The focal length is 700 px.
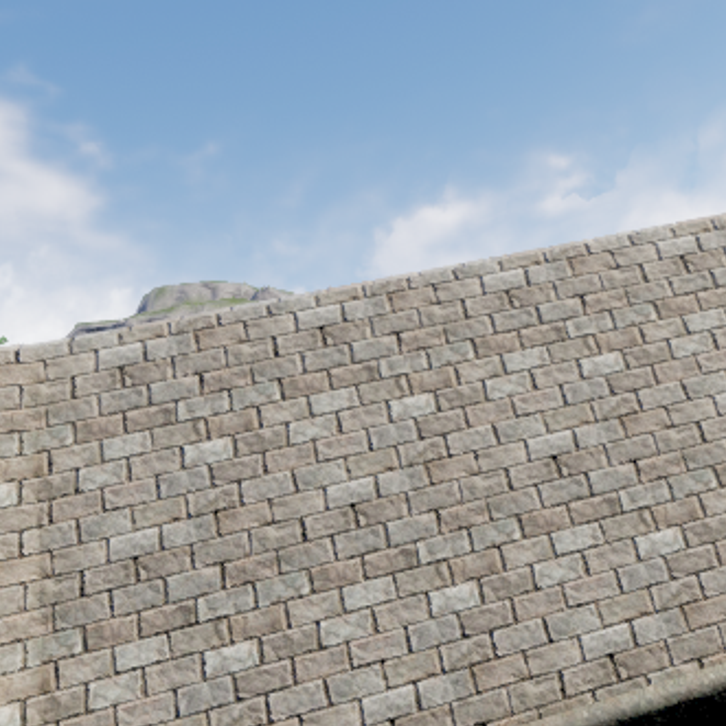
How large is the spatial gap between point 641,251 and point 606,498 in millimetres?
1564

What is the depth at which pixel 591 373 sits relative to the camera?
4.00 metres

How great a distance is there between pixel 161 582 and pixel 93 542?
410mm

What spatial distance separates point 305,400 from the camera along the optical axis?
4.06 meters

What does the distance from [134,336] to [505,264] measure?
86.7 inches

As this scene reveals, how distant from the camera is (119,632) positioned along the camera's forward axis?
12.4ft

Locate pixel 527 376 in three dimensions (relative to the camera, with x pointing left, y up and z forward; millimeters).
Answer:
(-974, -72, 4026)

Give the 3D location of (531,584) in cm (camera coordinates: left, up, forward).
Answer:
(-90, -115, 372)

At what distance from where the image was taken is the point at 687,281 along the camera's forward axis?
4.13m

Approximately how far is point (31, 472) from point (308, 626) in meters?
1.66

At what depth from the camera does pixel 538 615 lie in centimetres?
367

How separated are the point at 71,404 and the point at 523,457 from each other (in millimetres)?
2490

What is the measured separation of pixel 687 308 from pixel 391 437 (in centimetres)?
198

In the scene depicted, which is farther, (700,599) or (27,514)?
(27,514)

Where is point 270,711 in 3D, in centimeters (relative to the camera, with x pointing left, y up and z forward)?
(41, -165, 364)

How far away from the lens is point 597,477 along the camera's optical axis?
3.84 metres

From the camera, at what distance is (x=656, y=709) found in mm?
3486

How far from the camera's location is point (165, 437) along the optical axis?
13.3 feet

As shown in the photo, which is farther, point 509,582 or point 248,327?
point 248,327

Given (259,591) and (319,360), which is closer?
(259,591)

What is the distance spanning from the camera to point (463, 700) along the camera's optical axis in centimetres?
359
